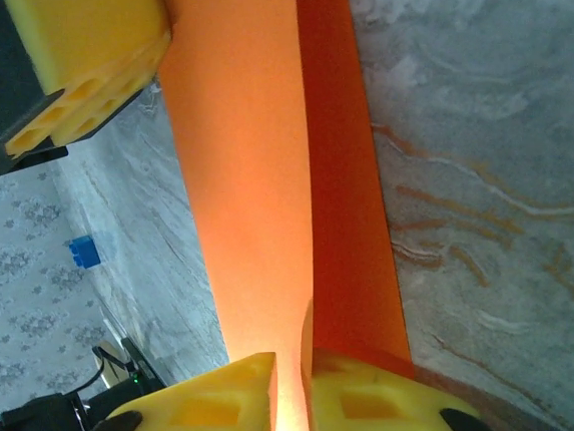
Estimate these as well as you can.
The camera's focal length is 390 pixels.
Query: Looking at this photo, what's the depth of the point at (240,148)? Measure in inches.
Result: Roughly 4.4 in
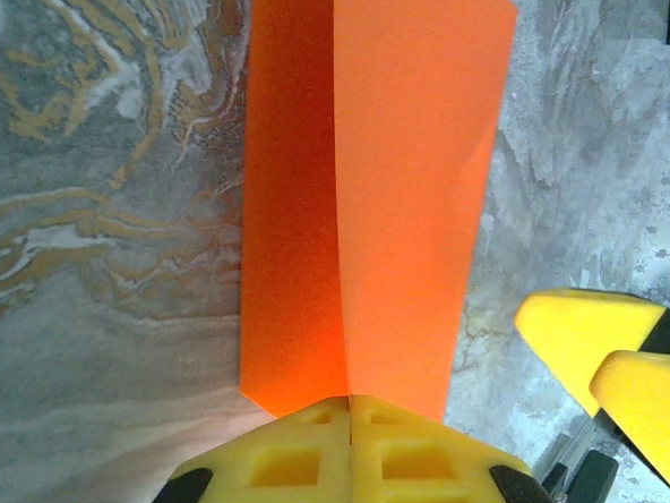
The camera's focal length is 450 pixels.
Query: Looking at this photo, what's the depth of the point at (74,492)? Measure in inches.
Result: Roughly 2.9 in
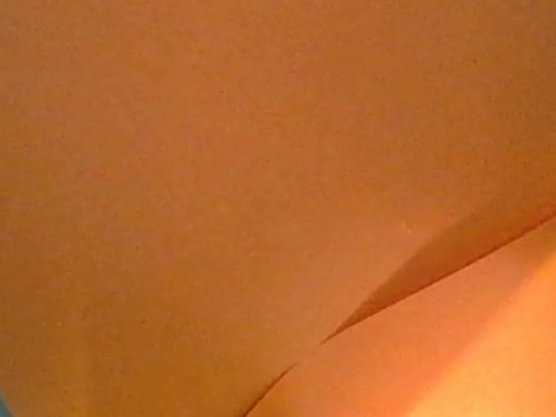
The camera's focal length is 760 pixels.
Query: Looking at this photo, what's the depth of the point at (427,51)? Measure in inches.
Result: Roughly 3.5 in
